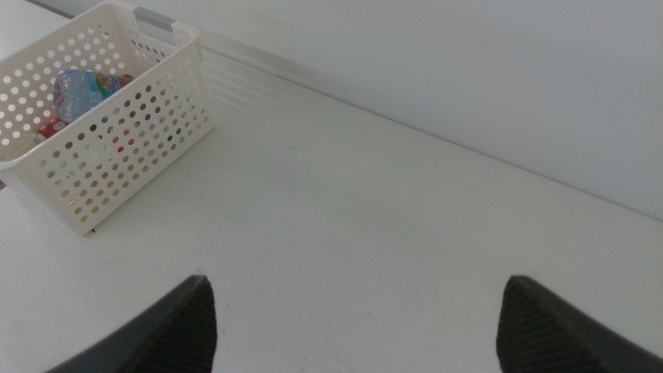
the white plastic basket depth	51 cm
